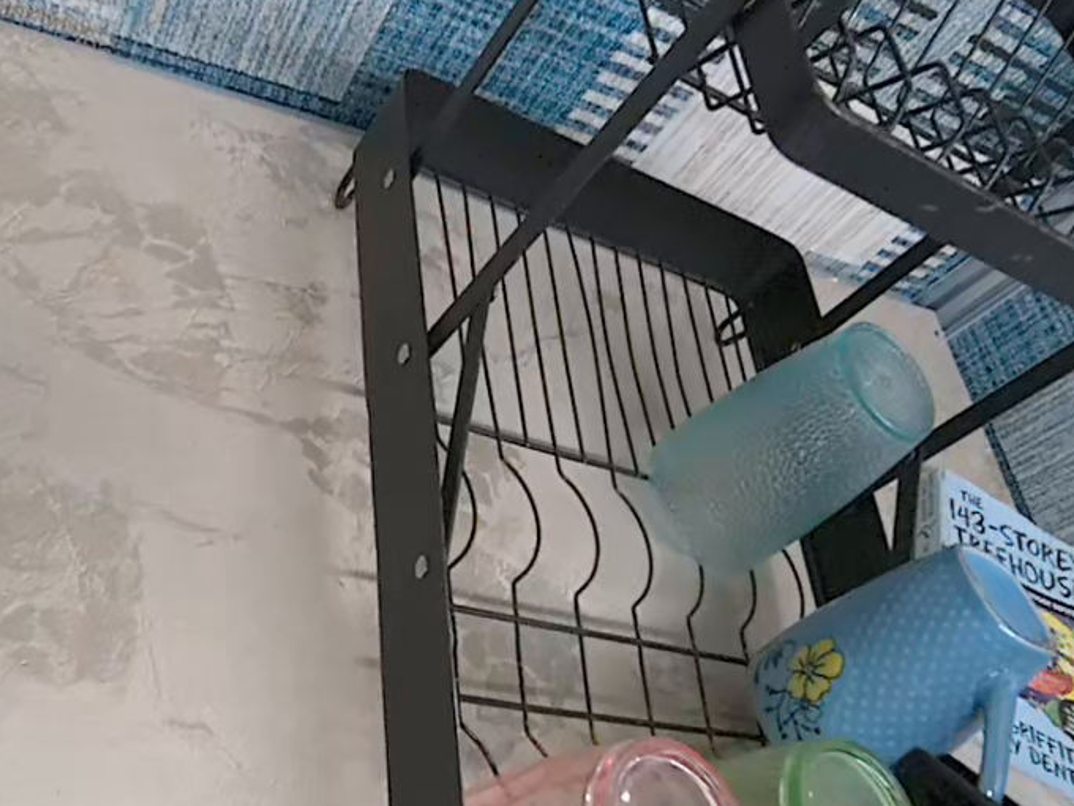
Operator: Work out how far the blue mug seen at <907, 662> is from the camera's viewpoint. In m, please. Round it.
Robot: It's roughly 0.44 m from the lens.
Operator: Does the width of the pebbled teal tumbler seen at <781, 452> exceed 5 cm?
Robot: Yep
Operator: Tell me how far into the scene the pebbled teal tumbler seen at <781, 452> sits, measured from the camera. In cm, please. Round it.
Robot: The pebbled teal tumbler seen at <781, 452> sits about 49 cm away.
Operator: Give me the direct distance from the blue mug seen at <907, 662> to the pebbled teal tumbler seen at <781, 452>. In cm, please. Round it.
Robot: My estimate is 10 cm.
